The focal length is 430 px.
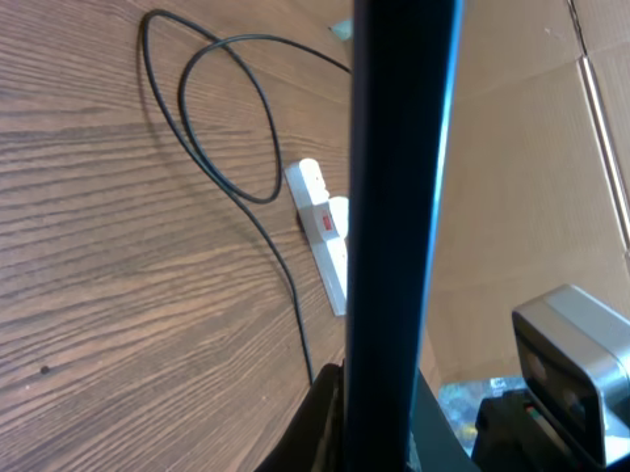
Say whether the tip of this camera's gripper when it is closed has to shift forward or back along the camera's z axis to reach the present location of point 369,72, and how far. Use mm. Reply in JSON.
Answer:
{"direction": "back", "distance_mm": 51}

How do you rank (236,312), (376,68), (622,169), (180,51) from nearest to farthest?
(376,68) → (236,312) → (180,51) → (622,169)

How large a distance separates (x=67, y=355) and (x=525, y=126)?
0.834m

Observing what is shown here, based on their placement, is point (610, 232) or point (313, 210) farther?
point (610, 232)

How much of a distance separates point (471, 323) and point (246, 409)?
2.223 ft

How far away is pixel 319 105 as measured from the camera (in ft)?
2.325

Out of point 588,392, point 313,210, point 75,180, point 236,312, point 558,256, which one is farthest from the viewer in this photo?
point 558,256

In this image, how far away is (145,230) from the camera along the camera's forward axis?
1.063 feet

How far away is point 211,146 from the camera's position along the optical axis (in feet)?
1.386

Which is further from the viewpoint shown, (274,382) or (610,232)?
(610,232)

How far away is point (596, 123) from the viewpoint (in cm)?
75.1

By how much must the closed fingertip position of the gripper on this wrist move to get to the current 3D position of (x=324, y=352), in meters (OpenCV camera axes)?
(0.005, 0.104, 0.414)

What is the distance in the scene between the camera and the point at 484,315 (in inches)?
35.26

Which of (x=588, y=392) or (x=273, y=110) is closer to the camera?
(x=588, y=392)

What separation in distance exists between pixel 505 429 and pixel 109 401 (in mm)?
224

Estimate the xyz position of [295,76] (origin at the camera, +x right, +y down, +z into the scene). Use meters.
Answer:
(-0.027, -0.241, 0.650)

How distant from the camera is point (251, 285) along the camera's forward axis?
1.376ft

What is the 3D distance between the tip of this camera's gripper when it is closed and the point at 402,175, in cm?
6.3

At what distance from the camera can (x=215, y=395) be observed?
341 millimetres

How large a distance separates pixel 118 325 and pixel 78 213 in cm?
7.6

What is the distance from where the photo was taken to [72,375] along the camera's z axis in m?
0.253

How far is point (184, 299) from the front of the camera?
0.340 m

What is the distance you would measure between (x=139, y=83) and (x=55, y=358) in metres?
0.222

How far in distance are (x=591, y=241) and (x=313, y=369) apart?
64.2cm

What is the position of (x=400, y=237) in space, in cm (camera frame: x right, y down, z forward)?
(1.0, 0.0, 5.0)

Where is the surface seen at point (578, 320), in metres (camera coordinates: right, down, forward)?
(0.092, 0.030, 0.141)

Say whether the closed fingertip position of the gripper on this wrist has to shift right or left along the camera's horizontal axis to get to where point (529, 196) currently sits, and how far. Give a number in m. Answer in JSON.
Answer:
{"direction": "right", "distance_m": 0.425}
